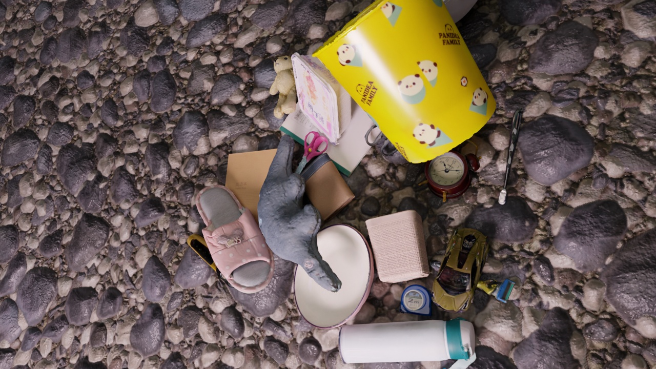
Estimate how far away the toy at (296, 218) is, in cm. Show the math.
Edges: (281, 138), (336, 291)
Physical span ≈ 31.6 cm
Span in pixels = √((336 − 281)² + (291 − 138)²) = 163 px
Focal length ≈ 470 px
Depth = focal length × physical span / span in pixels = 470 × 31.6 / 163 = 91.1 cm
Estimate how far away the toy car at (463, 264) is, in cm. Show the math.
Edges: (476, 230), (445, 310)
Physical span ≈ 14.6 cm
Span in pixels = √((476 − 445)² + (310 − 230)²) = 86 px
Depth = focal length × physical span / span in pixels = 470 × 14.6 / 86 = 79.8 cm
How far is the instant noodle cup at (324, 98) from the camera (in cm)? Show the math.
Edges: (291, 59), (347, 126)
Physical span ≈ 17.3 cm
Span in pixels = √((347 − 291)² + (126 − 59)²) = 87 px
Depth = focal length × physical span / span in pixels = 470 × 17.3 / 87 = 93.5 cm
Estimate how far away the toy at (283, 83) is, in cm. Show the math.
Edges: (279, 57), (285, 114)
Physical span ≈ 12.7 cm
Span in pixels = √((285 − 279)² + (114 − 57)²) = 57 px
Depth = focal length × physical span / span in pixels = 470 × 12.7 / 57 = 104.7 cm
